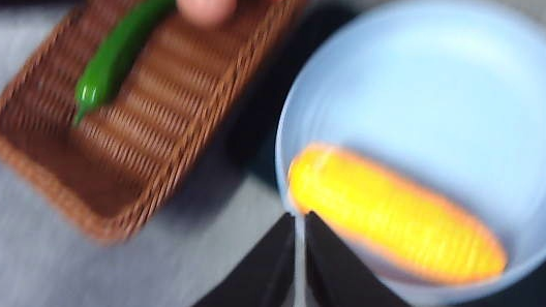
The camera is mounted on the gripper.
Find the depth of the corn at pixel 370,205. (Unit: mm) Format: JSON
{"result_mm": 281}

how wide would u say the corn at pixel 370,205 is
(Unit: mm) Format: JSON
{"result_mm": 50}

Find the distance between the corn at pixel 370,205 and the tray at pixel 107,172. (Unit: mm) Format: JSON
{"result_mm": 224}

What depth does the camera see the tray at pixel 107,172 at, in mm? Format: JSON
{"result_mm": 382}

